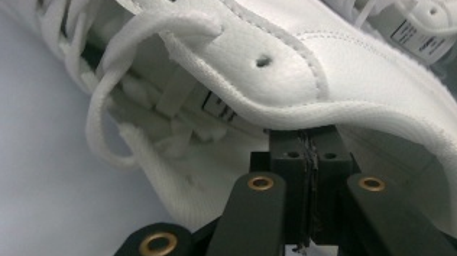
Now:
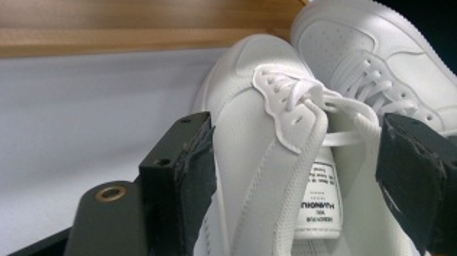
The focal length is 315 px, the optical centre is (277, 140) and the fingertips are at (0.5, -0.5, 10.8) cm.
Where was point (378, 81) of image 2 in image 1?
out of view
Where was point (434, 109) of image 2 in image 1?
[440, 0]
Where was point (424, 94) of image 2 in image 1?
out of view
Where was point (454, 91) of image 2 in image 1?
out of view
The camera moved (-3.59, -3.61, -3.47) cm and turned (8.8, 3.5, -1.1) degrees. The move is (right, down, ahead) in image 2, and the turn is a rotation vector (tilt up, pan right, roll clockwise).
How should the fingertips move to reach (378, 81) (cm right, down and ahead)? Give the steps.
Match in image 1: out of view, so can't triangulate
Depth by eye ≈ 30.4 cm
Right of the camera = (x - centre x) · depth / focal length = (378 - 277) · 30.4 / 315 = 9.7 cm
Down from the camera = (y - centre y) · depth / focal length = (81 - 140) · 30.4 / 315 = -5.7 cm
From the fingertips = (right, down, depth) - fingertips = (9.7, -5.7, 30.4) - (0.5, -0.5, 10.8) = (9.2, -5.2, 19.6) cm
Between the fingers? no
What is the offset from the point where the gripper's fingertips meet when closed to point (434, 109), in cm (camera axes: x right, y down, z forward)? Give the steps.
Match in image 1: (440, 0)
Lens distortion: small
Without the rotation = (440, 0) rotated by (-8.8, -3.5, 1.1) degrees = (411, 60)
Disparity in y = 60 - 109 = -49 px
Pixels from centre = 60 - 140 = -80 px
Depth = (focal length · move down - pixels from centre · move ahead) / disparity = (315 · (-3.61) - (-80) · (-3.47)) / (-49) = (-1137.15 - 277.6) / (-49) = -1414.75 / (-49) = 28.9 cm
Right of the camera = (x - centre x) · depth / focal length = (434 - 277) · 28.9 / 315 = 14.4 cm
Down from the camera = (y - centre y) · depth / focal length = (109 - 140) · 28.9 / 315 = -2.8 cm
From the fingertips = (right, down, depth) - fingertips = (14.4, -2.8, 28.9) - (0.5, -0.5, 10.8) = (13.9, -2.3, 18.1) cm
Between the fingers? no
